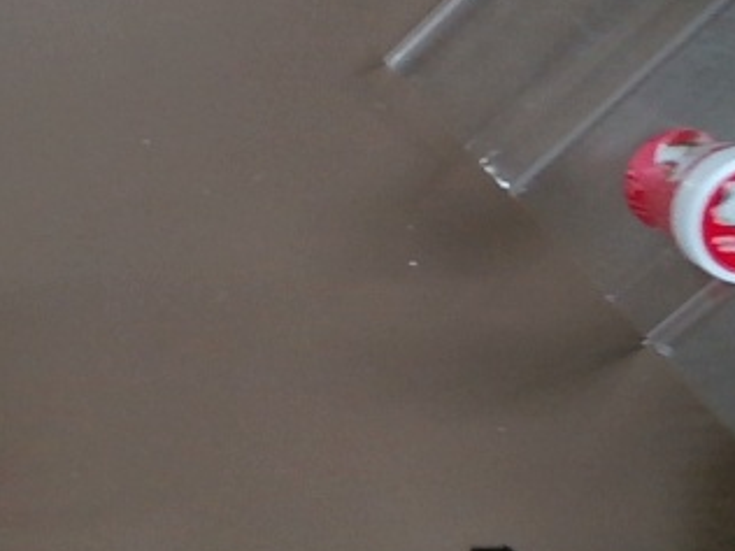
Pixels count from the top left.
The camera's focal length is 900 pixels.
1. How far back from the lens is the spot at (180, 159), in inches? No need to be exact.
It's 21 inches away.
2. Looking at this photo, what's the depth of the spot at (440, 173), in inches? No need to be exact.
21 inches from the camera.
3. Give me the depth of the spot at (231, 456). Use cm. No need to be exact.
Roughly 58 centimeters.
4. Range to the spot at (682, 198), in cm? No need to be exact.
38 centimeters, roughly.
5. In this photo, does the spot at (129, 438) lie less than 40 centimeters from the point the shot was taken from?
No.
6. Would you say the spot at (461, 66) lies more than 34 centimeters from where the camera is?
Yes.
